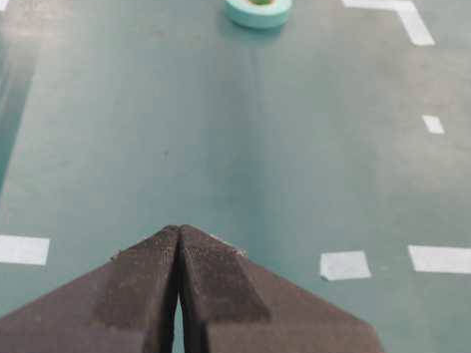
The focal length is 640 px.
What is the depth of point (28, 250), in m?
0.321
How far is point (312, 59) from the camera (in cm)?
46.4
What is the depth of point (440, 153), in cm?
40.1
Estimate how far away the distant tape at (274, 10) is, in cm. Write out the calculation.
Real span ≈ 5.0 cm
Edge pixels: (226, 7), (290, 7)
Span in the image = 290 - 226 = 64 px
Depth = focal length × real span / span in the image = 640 × 5.0 / 64 = 50.0 cm
